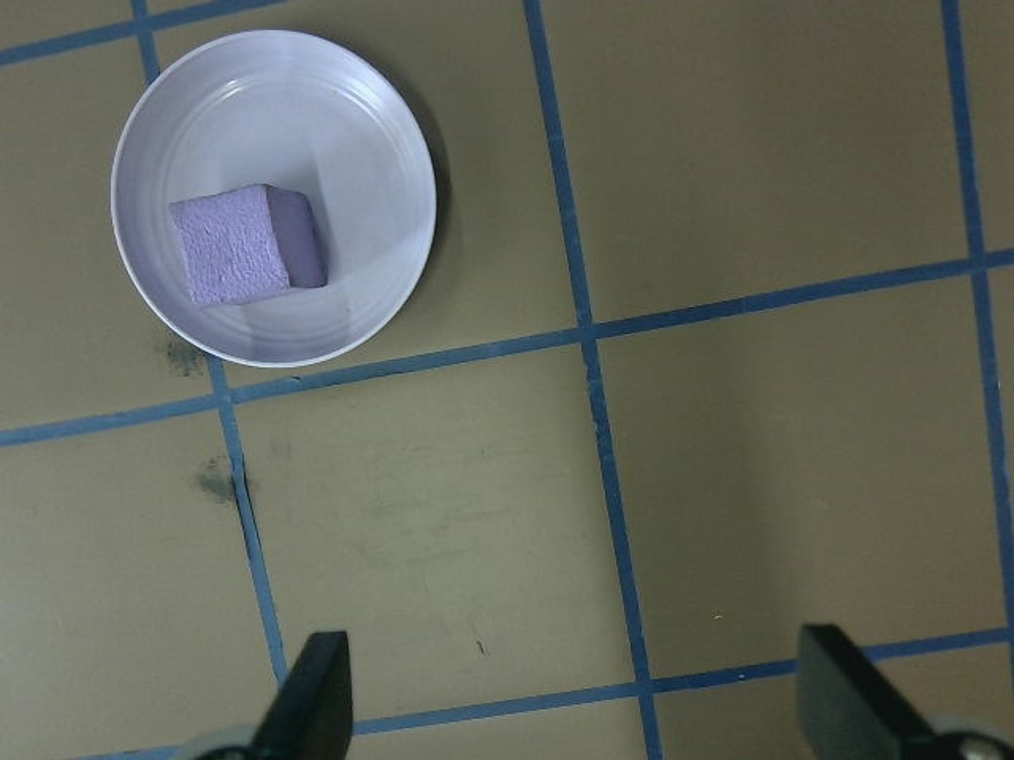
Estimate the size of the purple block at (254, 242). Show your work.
True size: about 7.9 cm
Edge pixels: (186, 259), (316, 228)
Apparent size = sqrt((316 - 186)^2 + (259 - 228)^2) = 134 px
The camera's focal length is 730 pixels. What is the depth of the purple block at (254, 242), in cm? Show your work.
Depth = focal length * true size / apparent size = 730 * 7.9 / 134 = 43.0 cm
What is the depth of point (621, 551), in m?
0.473
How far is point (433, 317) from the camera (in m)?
0.463
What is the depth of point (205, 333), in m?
0.451
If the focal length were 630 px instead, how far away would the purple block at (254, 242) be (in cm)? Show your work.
Depth = focal length * true size / apparent size = 630 * 7.9 / 134 = 37.1 cm
